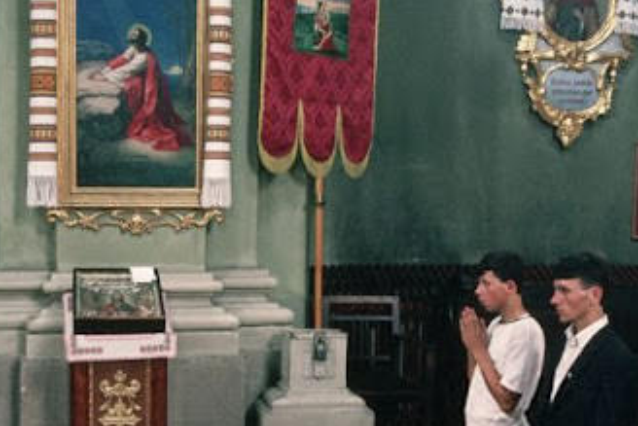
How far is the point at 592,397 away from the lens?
14.5ft

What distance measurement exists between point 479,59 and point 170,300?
11.8 feet

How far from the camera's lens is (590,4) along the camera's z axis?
855 centimetres

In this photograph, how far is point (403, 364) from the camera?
740 cm

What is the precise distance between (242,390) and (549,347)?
2234mm

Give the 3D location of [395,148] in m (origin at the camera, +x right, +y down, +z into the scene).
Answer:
(0.55, -0.46, 8.12)

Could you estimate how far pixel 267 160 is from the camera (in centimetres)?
589

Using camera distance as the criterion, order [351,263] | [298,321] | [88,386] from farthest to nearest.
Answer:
1. [351,263]
2. [298,321]
3. [88,386]

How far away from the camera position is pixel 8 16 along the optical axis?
5.64m

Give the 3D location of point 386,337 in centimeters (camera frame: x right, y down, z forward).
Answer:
(44, 82, 744)

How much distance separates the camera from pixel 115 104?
561 cm

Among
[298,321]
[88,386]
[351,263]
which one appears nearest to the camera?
[88,386]

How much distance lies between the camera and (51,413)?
5.52 metres

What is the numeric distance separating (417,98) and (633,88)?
178 cm

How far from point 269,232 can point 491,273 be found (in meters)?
1.53

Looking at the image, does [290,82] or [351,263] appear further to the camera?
[351,263]

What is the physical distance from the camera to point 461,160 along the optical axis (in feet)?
27.3

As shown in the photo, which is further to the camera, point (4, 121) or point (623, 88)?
point (623, 88)

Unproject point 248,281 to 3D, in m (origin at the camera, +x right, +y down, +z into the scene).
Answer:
(-0.37, 0.36, 5.93)

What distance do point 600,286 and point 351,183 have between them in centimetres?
360

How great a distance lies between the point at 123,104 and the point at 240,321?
1268 millimetres

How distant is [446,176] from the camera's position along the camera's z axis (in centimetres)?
827

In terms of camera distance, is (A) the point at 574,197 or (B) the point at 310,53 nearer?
(B) the point at 310,53
